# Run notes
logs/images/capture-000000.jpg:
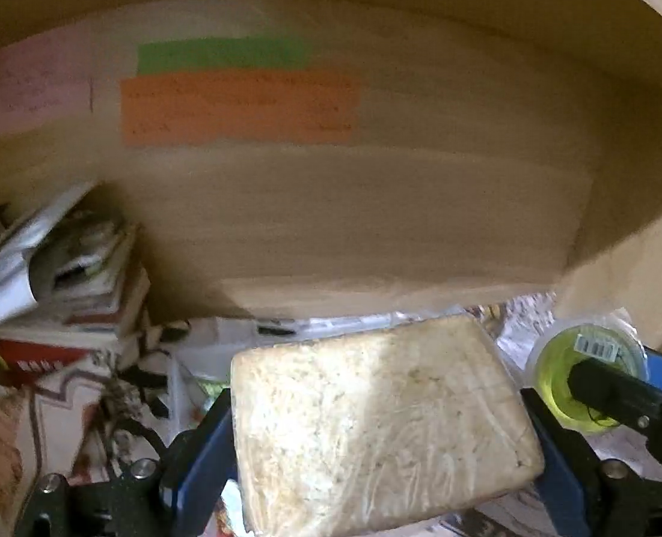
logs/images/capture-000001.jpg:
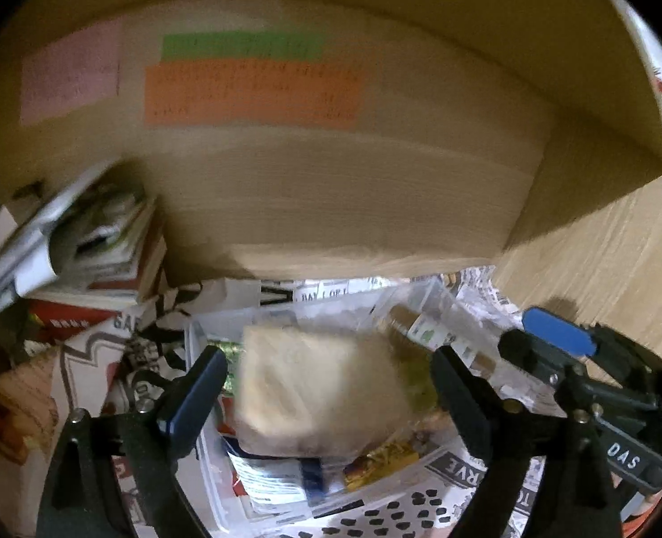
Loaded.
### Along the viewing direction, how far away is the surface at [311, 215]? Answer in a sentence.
The surface at [311, 215] has a depth from the camera of 297 millimetres.

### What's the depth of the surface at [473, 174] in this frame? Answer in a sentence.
In this image, the depth of the surface at [473, 174] is roughly 311 millimetres.

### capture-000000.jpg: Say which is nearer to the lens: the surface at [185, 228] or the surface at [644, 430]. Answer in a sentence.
Comparing the surface at [185, 228] with the surface at [644, 430], the nearer to the camera is the surface at [644, 430].

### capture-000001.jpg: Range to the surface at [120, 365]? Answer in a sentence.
Looking through the camera, the surface at [120, 365] is about 190 millimetres away.

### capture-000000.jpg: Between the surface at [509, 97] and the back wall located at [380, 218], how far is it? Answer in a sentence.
The real-world distance between the back wall located at [380, 218] and the surface at [509, 97] is approximately 182 millimetres.

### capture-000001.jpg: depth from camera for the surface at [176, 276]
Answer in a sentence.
The camera sees the surface at [176, 276] at a depth of 294 millimetres.

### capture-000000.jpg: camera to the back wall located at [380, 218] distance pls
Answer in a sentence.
The range from the camera to the back wall located at [380, 218] is 358 millimetres.

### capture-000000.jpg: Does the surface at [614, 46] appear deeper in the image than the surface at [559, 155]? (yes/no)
no

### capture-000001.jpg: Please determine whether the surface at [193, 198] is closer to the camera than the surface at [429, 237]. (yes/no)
yes

